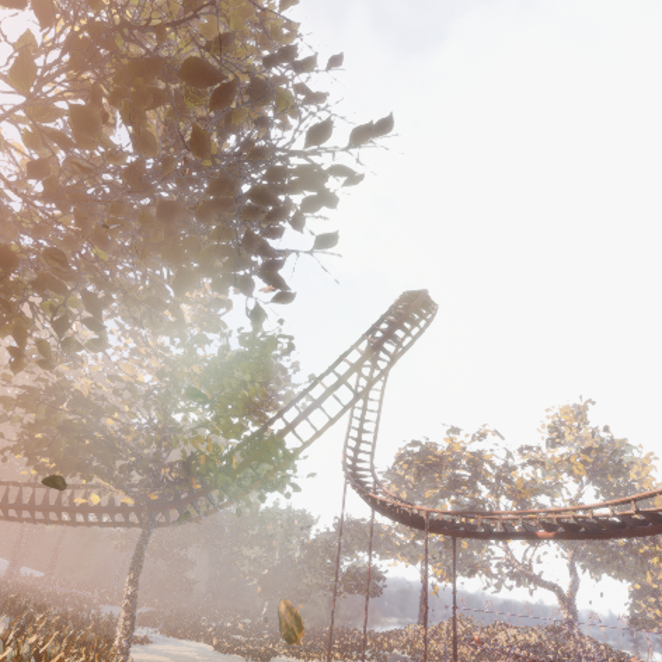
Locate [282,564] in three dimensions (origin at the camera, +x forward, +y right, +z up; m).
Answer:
(61.20, -6.88, -33.43)

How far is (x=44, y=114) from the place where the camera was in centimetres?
577

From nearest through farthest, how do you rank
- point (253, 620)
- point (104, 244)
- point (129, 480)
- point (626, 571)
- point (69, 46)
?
point (69, 46) < point (104, 244) < point (129, 480) < point (253, 620) < point (626, 571)

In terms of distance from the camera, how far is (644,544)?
173 ft

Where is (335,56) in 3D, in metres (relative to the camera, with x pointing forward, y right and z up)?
(11.75, 0.12, 6.71)

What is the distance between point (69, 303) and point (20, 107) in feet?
12.8

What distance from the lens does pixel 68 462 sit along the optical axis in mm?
19945

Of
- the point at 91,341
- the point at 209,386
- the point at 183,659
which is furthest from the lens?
the point at 183,659

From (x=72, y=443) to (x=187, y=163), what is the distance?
15.6m

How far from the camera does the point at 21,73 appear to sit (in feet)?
17.3

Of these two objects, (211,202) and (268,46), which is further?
(268,46)

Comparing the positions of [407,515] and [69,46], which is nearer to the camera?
[69,46]

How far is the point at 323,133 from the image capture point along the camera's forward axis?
6.21 meters

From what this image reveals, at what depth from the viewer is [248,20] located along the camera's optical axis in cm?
1064

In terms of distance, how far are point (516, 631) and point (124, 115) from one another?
63355 mm

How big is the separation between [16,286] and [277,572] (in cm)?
6171

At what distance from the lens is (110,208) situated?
247 inches

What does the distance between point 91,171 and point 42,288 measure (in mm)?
2747

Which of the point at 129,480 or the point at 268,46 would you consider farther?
the point at 129,480

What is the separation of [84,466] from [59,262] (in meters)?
16.4

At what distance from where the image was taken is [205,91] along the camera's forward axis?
6.14 metres

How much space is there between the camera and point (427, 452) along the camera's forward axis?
5235 centimetres

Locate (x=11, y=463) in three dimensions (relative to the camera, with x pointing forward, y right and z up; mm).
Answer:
(52999, -38625, -16230)
